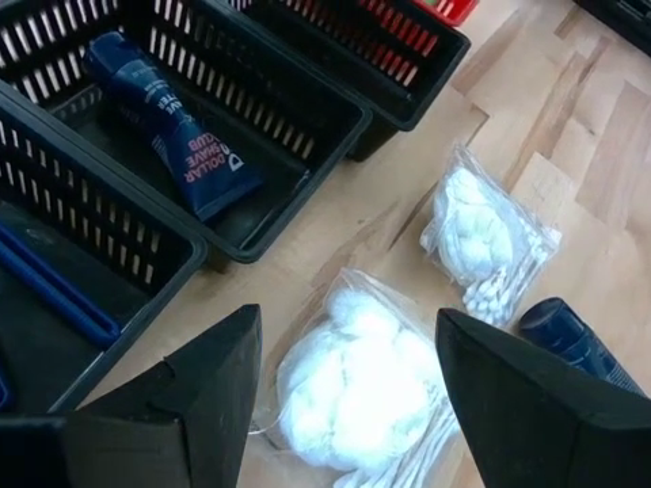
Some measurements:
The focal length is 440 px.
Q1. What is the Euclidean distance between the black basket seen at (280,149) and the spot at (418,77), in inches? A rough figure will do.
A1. 5

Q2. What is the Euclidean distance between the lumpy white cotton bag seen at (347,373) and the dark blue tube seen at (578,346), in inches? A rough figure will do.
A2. 5

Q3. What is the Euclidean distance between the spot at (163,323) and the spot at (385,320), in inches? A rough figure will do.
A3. 4

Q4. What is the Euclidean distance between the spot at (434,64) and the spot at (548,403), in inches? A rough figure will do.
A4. 11

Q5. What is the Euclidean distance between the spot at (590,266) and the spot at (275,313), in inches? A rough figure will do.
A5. 9

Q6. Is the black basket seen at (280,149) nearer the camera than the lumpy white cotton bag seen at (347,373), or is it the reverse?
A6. lumpy white cotton bag

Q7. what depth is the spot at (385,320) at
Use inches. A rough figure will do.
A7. 8

